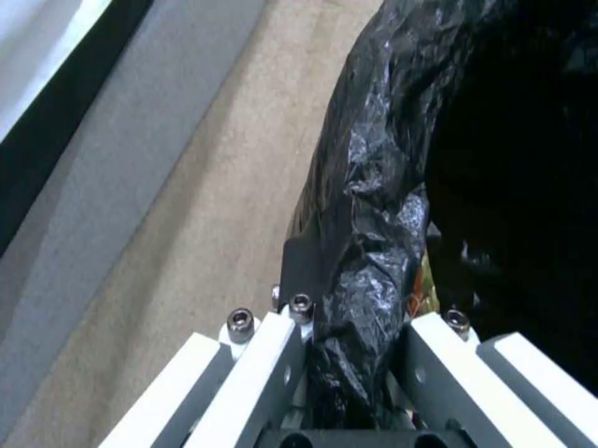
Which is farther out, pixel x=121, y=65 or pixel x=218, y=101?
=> Pixel x=218, y=101
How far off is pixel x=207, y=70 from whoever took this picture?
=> 20.9 inches
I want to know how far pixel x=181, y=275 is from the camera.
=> 18.4 inches
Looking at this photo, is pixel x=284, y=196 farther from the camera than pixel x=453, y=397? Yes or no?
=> Yes
